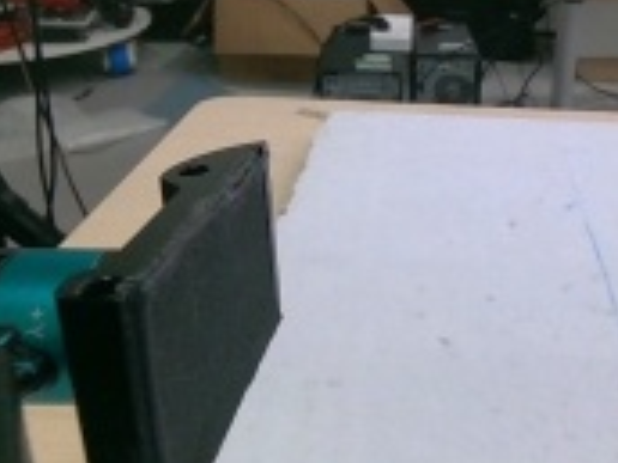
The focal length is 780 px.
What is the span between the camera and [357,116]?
46.4cm

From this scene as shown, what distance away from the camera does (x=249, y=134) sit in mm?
490

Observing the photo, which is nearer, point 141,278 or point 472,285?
point 141,278

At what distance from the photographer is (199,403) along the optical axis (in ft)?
0.282

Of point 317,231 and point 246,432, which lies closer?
point 246,432

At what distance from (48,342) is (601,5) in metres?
2.513

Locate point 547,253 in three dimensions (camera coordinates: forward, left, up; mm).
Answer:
(310, -98, -9)

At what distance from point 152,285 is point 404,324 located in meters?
0.203

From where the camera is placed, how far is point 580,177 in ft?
1.238

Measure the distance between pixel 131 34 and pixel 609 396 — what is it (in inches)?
111.25

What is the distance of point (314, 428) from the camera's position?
22.9 centimetres

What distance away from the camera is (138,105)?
8.500 ft

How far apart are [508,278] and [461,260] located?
0.070ft

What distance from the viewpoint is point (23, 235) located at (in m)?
1.309

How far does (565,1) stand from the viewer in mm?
1791

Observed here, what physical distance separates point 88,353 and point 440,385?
18.0cm

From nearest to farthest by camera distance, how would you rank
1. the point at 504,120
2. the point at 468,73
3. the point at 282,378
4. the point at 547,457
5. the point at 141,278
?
the point at 141,278, the point at 547,457, the point at 282,378, the point at 504,120, the point at 468,73

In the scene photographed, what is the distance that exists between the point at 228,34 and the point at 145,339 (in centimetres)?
284.5

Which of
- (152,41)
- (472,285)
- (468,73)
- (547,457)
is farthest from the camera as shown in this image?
(152,41)

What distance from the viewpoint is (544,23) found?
8.352 ft

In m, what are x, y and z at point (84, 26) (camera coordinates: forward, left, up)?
(2.899, 0.777, 0.732)

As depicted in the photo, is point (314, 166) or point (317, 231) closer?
point (317, 231)

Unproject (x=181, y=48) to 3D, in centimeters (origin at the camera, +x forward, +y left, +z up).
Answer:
(322.7, 49.7, 74.1)
